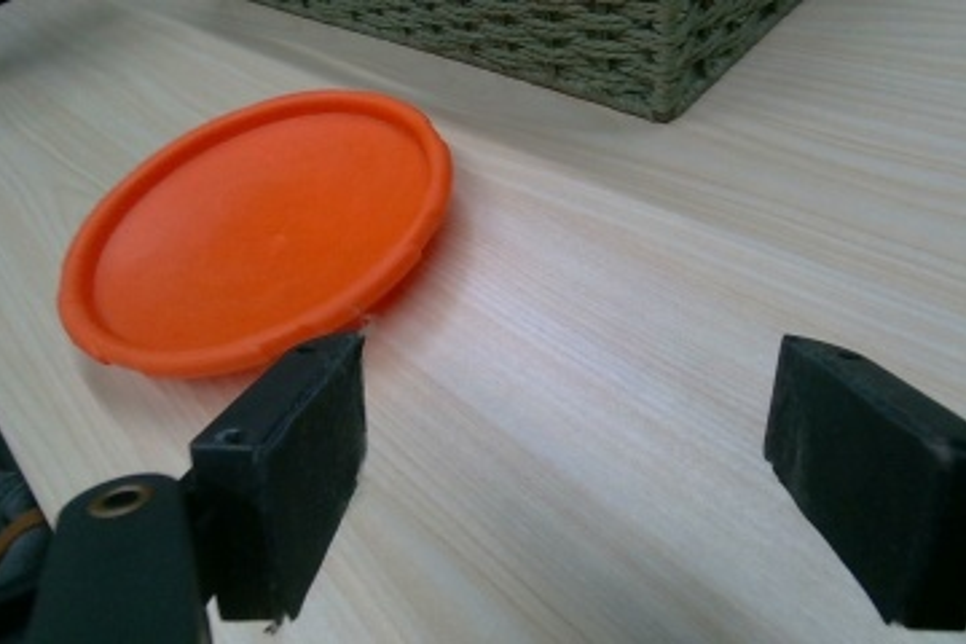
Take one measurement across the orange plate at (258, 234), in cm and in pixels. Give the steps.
Physical size ~ 14.6 cm
Edge pixels: (62, 319), (445, 151)
Size in the image = sqrt((445 - 62)**2 + (319 - 151)**2) = 418 px
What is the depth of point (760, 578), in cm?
13.2
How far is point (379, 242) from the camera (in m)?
0.212
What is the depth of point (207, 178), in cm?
25.1
